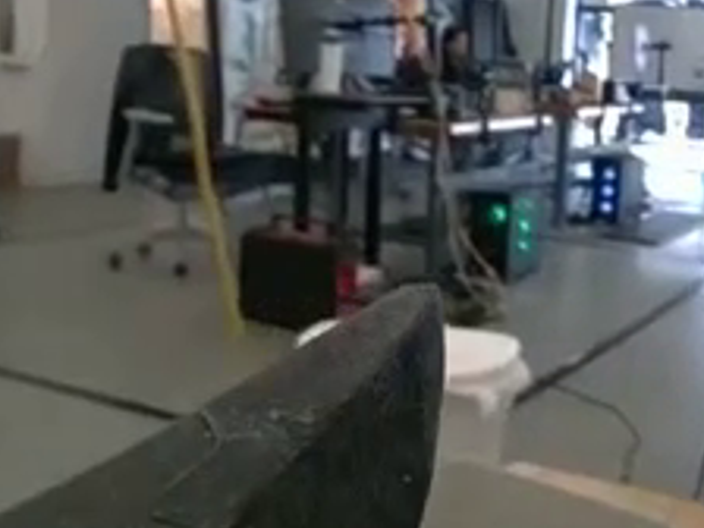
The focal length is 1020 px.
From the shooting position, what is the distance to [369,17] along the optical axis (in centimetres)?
449.1

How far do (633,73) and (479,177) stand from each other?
1.042 meters

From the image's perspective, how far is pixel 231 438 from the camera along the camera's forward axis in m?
0.077

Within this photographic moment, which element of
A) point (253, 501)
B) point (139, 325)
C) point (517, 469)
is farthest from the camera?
point (139, 325)

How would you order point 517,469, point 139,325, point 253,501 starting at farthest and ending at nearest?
point 139,325
point 517,469
point 253,501

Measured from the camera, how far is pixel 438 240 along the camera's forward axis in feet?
15.289

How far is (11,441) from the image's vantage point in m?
3.256

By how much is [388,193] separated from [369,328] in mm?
4897

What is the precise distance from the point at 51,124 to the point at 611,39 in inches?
125.26

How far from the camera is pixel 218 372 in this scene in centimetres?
376.7

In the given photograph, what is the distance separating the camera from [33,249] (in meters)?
5.495

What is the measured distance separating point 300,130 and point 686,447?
209.5 centimetres

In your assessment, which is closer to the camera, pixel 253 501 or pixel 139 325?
pixel 253 501

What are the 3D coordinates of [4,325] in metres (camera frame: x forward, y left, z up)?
(4.338, 1.271, -0.217)

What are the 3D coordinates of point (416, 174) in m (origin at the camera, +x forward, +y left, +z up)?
(4.943, -0.317, 0.429)

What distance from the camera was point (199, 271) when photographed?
16.690ft

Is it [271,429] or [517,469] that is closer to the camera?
[271,429]

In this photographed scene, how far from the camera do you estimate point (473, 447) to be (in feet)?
6.489

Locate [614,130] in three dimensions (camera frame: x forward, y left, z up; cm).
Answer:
(537.9, -141.5, 72.0)

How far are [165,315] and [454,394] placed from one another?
103.24 inches

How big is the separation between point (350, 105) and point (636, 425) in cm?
183.1

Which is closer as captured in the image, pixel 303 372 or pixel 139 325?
pixel 303 372

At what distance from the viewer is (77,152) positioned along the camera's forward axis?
6250 mm
